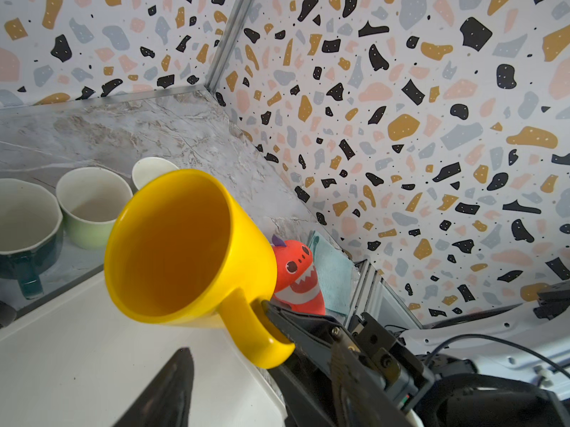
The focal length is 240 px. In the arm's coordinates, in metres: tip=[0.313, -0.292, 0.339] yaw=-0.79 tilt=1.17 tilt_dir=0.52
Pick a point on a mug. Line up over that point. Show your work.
Mug: at (3, 215)
Where the gripper would land: (134, 399)
Error right in the picture ~ -0.192 m
Error up in the picture ~ 0.157 m
Picture right, in the arm's axes = (cos(yaw), sin(yaw)) = (cos(-0.79), sin(-0.79)) = (0.704, -0.710)
Picture up, in the arm's axes = (-sin(yaw), cos(yaw)) = (0.710, 0.704)
Move = error right * picture right + error up * picture up = -0.192 * (0.704, -0.710) + 0.157 * (0.710, 0.704) = (-0.024, 0.247) m
Goal = tip + move = (0.313, -0.292) + (-0.024, 0.247) = (0.289, -0.045) m
Length of the move = sqrt((-0.024)**2 + 0.247**2) = 0.248 m
Lined up before the move (within 0.02 m)? 0.248 >= 0.02, so no
